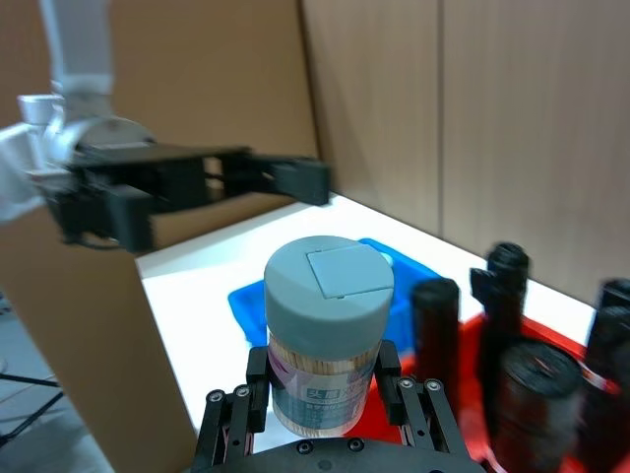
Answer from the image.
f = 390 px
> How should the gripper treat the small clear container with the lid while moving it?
Keep it upright with a firm but gentle grip, so that the lid stays on and the contents don't spill.
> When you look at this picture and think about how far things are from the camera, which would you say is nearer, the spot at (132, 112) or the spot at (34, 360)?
The spot at (132, 112) is closest.
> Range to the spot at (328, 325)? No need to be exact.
The depth is 121 mm.
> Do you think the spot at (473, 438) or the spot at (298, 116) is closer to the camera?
It looks like the spot at (473, 438) is nearer.
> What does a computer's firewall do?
Filters network traffic
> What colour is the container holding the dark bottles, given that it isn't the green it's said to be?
Red
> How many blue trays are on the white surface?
There is one blue tray.
